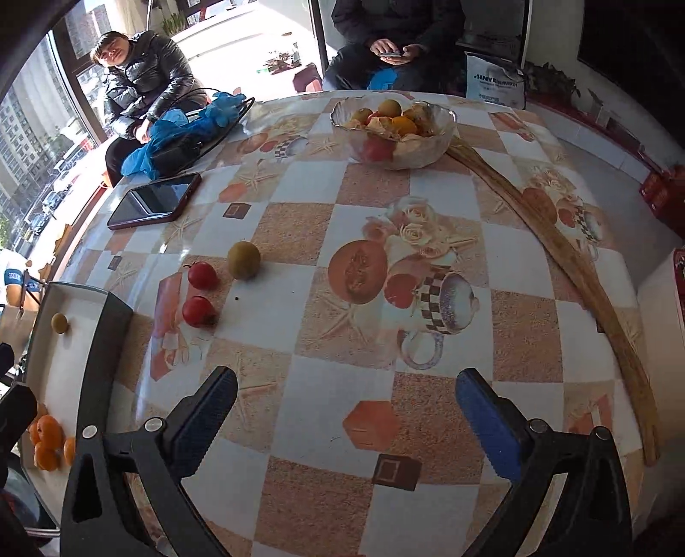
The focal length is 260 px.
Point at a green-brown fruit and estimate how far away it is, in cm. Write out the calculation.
Position in the image: (243, 259)
Edges: (244, 240), (244, 281)
Size in the image = 281 - 240 = 41 px
Physical size ≈ 3.0 cm
Depth = focal length · physical size / size in the image = 260 · 3.0 / 41 = 19.0 cm
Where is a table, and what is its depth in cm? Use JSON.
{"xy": [299, 239], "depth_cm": 20.3}
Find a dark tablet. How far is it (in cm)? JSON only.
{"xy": [154, 200], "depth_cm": 25.5}
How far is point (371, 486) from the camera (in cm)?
11.9
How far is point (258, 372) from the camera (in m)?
0.157
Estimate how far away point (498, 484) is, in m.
0.108
